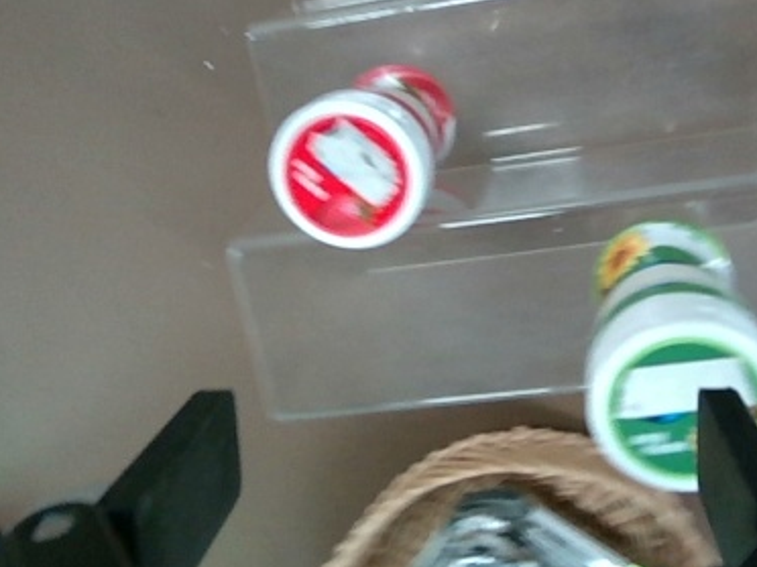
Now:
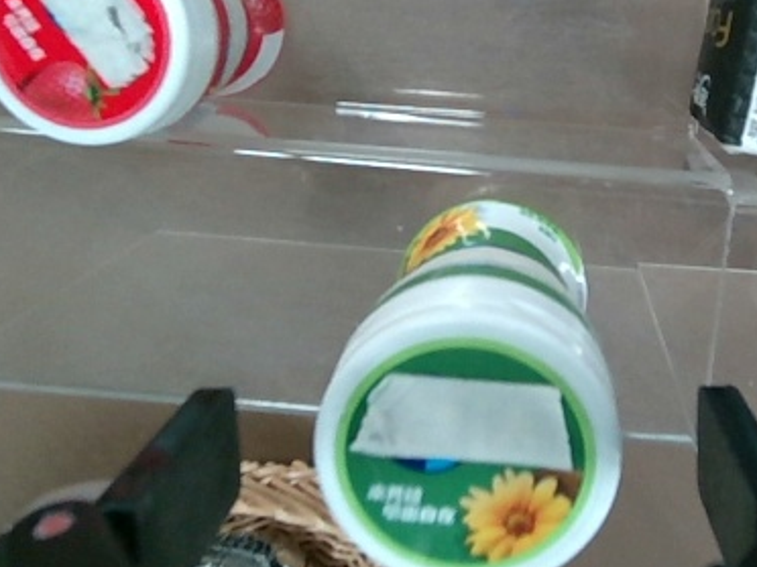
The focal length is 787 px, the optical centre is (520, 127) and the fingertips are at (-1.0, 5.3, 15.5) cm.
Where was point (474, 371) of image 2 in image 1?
[682, 357]
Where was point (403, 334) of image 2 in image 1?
[633, 345]
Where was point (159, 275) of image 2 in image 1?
[422, 318]
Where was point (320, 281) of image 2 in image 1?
[534, 301]
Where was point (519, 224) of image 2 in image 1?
[673, 237]
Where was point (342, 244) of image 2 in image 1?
[544, 272]
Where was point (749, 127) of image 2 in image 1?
out of view
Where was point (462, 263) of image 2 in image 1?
[649, 284]
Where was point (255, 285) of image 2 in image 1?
[489, 313]
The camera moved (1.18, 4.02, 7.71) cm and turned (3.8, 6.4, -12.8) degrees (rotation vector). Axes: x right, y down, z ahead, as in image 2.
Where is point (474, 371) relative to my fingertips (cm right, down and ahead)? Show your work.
In image 1: (682, 357)
Lens distortion: small
With the camera's turn undone = (682, 357) rotated by (-3.8, -6.4, 12.8) degrees = (534, 432)
Shift in y = 432 - 371 = 61 px
Pixels from centre = 432 - 127 = 305 px
Depth = (focal length · move down - pixels from centre · move ahead) / shift = (787 · 4.02 - 305 · 7.71) / 61 = (3163.74 - 2351.55) / 61 = 812.19 / 61 = 13.3 cm
Right of the camera = (x - centre x) · depth / focal length = (474 - 520) · 13.3 / 787 = -0.8 cm
Down from the camera = (y - centre y) · depth / focal length = (371 - 127) · 13.3 / 787 = 4.1 cm
Offset = (right, down, depth) - fingertips = (-0.8, 4.1, 13.3) - (-1.0, 5.3, 15.5) = (0.2, -1.2, -2.2) cm
If I closed now, would that point be between the fingertips? maybe
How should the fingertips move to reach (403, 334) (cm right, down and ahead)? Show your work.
In image 1: (633, 345)
Lens distortion: small
With the camera's turn undone = (633, 345) rotated by (-3.8, -6.4, 12.8) degrees = (489, 411)
Shift in x = 489 - 403 = 86 px
Pixels from centre = 489 - 520 = -31 px
Depth = (focal length · move right - pixels from centre · move ahead) / shift = (787 · 1.18 - (-31) · 7.71) / 86 = (928.66 - (-239.01)) / 86 = 1167.67 / 86 = 13.6 cm
Right of the camera = (x - centre x) · depth / focal length = (403 - 520) · 13.6 / 787 = -2.0 cm
Down from the camera = (y - centre y) · depth / focal length = (334 - 127) · 13.6 / 787 = 3.6 cm
Offset = (right, down, depth) - fingertips = (-2.0, 3.6, 13.6) - (-1.0, 5.3, 15.5) = (-1.0, -1.7, -1.9) cm
If I closed now, would that point be between the fingertips? no
